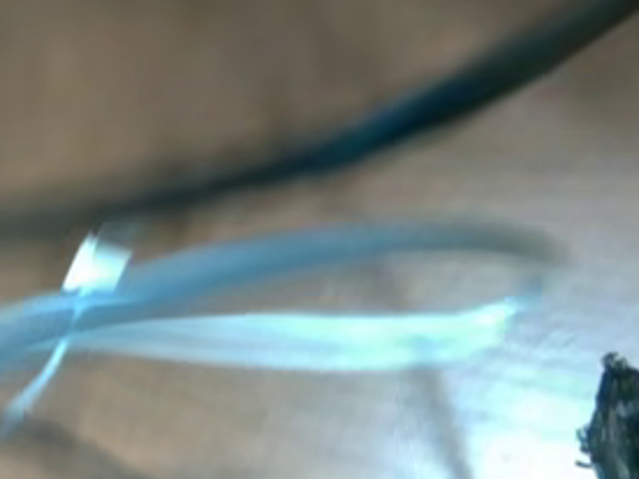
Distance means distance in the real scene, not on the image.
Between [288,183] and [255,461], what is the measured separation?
0.261ft

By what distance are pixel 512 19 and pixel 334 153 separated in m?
0.05

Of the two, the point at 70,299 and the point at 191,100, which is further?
the point at 70,299

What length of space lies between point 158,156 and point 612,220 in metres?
0.13

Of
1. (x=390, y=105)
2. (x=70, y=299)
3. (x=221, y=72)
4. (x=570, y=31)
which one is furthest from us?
(x=70, y=299)

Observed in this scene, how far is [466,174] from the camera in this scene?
175mm

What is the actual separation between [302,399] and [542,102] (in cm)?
9.8

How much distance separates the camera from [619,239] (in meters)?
0.16

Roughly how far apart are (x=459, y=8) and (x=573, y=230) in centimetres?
5.5

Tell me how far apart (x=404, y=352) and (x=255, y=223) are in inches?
2.08

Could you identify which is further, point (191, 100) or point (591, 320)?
point (191, 100)

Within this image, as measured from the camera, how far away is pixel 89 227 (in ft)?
0.79

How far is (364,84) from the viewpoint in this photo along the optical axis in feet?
0.61

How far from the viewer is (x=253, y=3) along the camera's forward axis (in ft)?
0.65

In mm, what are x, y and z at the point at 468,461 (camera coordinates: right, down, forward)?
(34, 51, 183)

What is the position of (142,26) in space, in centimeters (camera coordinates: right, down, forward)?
(-5.4, -6.5, 22.1)

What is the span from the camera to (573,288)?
0.545ft

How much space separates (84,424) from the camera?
0.25 metres

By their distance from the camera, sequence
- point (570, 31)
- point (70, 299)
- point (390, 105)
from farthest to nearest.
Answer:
point (70, 299), point (390, 105), point (570, 31)

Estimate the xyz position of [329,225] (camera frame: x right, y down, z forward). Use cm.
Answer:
(0.2, -0.4, 19.5)

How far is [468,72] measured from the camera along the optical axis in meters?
0.17

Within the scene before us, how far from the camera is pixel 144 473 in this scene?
0.24 m

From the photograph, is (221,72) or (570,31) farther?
(221,72)
